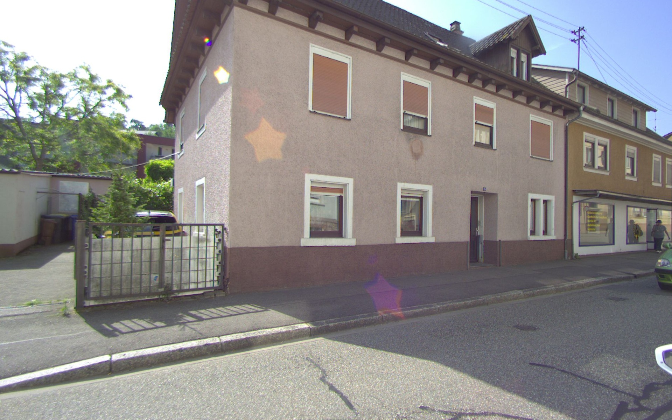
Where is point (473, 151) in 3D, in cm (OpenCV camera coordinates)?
(396, -173, 1013)

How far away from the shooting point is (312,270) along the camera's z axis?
7.32 metres

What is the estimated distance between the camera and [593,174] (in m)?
14.4

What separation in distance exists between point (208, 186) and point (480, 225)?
27.0 ft

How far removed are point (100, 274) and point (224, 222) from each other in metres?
2.06

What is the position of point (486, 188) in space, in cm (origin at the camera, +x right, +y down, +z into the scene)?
(451, -70, 1048)

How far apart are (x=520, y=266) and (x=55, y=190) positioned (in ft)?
59.9

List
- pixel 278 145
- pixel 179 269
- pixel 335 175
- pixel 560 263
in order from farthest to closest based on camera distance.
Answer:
pixel 560 263 → pixel 335 175 → pixel 278 145 → pixel 179 269

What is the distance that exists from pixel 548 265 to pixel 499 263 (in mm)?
1516

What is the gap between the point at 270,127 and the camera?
22.3 ft

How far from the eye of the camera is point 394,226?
855 cm

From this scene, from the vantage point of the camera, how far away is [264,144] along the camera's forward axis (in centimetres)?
677

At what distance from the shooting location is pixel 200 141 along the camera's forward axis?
334 inches

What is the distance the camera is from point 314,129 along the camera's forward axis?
23.9ft

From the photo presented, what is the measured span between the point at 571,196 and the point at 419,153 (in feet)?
26.8

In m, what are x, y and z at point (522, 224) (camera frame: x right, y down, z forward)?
(6.13, 0.39, 11.52)

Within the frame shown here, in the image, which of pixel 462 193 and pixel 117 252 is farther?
pixel 462 193

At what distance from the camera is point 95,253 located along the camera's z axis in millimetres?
5580

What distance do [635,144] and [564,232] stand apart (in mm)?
7996

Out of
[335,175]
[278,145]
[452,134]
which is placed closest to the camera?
[278,145]

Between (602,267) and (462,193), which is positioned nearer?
(462,193)

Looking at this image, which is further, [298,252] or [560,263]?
[560,263]

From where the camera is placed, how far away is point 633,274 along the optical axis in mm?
10350
